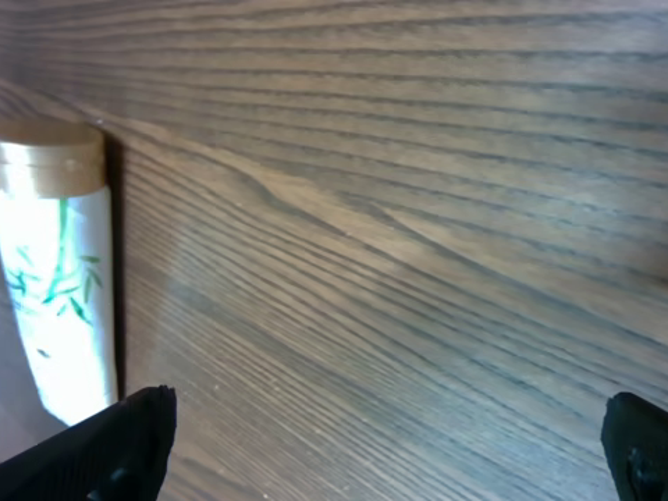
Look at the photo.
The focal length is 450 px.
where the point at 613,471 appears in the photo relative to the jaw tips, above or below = below
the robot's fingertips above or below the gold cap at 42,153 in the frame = below
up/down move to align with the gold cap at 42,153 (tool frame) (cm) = up: 3
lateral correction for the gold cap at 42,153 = left
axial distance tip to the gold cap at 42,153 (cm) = 13
